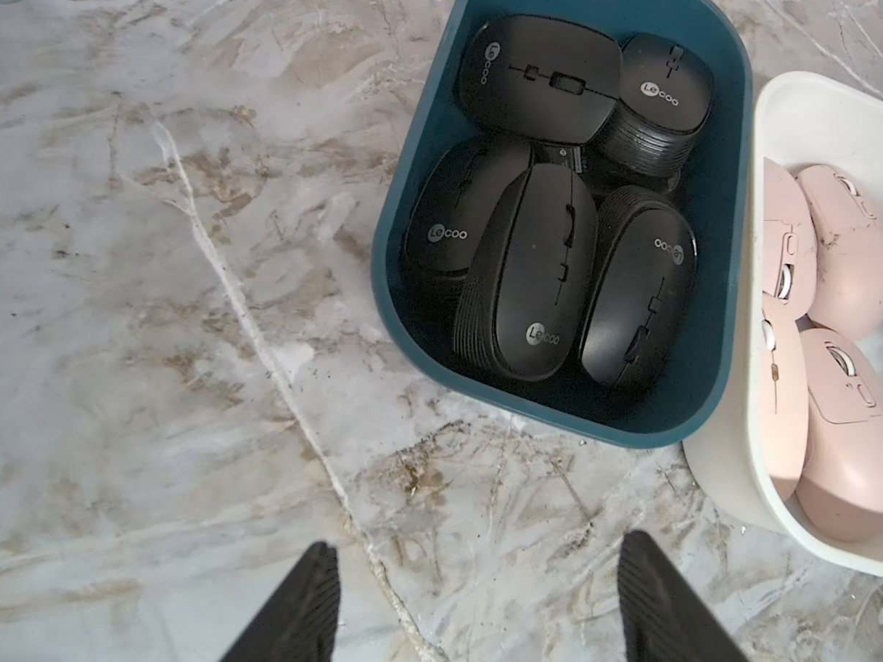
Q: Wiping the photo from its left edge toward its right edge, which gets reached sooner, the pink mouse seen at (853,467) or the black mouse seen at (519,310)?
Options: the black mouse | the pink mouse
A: the black mouse
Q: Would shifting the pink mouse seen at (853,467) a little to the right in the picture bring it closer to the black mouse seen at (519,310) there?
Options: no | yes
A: no
